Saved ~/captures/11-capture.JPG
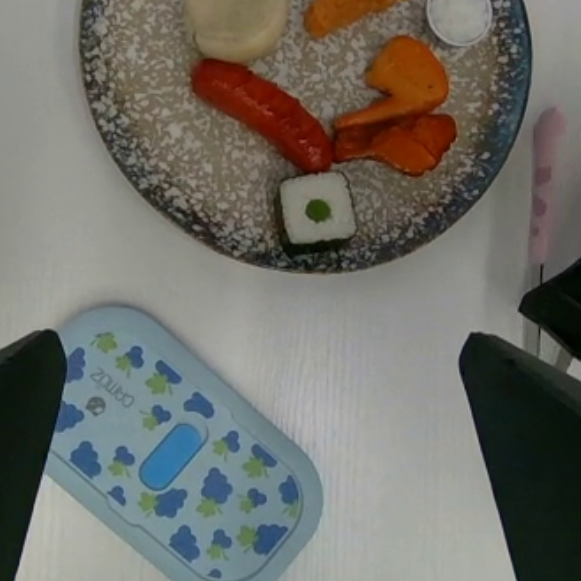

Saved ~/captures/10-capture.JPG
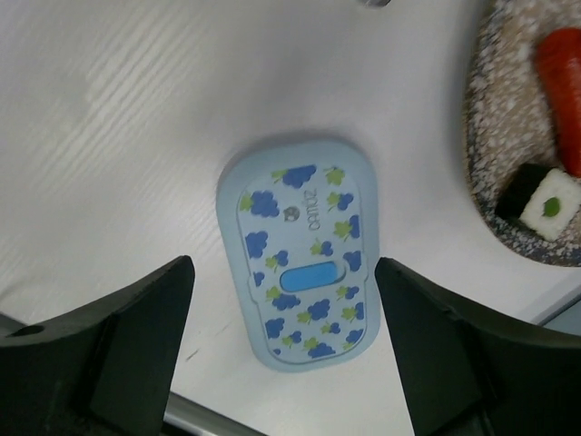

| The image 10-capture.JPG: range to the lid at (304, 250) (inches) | 9.3 |
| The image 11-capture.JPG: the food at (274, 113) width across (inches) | 1.1 |
